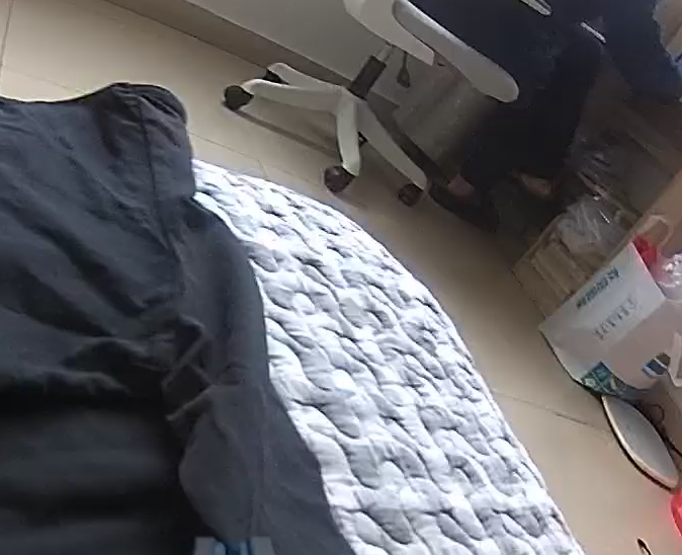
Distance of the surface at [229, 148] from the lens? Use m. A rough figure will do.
1.6 m
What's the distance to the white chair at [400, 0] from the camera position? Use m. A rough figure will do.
1.6 m
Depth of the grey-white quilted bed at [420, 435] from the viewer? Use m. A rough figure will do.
0.3 m
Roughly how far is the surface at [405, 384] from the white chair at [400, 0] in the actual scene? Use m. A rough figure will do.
1.4 m
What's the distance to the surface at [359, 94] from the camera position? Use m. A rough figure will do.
1.9 m
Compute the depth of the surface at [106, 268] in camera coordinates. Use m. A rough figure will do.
0.3 m
